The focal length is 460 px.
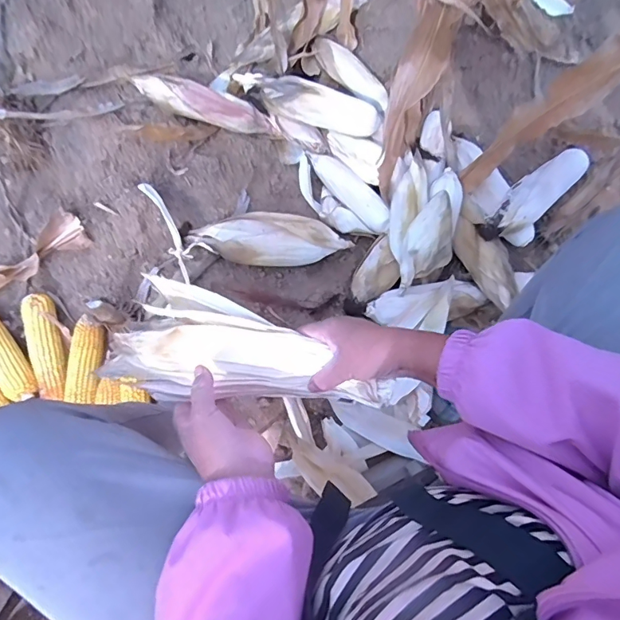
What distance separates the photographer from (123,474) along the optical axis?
1.238 ft

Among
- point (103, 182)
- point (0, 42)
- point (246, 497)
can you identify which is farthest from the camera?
point (0, 42)

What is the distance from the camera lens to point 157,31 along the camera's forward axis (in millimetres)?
1061

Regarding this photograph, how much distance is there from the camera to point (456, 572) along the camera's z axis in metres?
0.270

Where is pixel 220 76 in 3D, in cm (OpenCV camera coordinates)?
(-20.8, -54.0, 106.4)

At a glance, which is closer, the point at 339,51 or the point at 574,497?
the point at 574,497

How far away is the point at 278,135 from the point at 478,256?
50.8 centimetres

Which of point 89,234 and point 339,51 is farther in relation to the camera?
point 339,51

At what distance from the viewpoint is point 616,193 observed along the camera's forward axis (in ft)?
2.927

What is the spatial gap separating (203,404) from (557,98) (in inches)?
25.55

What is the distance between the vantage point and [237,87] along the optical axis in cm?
102.7

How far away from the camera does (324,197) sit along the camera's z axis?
0.964m

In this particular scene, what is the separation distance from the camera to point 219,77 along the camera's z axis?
1.064 metres

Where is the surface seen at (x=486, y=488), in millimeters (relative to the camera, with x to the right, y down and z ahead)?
(132, 134, 343)

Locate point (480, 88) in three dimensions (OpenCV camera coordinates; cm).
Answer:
(37.1, -48.3, 100.2)

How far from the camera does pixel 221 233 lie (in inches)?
32.57

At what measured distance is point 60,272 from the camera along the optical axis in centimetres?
92.4

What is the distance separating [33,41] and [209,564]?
1137 millimetres

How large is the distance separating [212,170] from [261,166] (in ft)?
0.346

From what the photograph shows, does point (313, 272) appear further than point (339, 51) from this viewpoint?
No

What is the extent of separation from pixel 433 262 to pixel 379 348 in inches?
16.78

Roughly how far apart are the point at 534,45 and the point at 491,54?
88mm

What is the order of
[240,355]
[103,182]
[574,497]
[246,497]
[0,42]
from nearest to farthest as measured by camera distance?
[574,497] < [246,497] < [240,355] < [103,182] < [0,42]
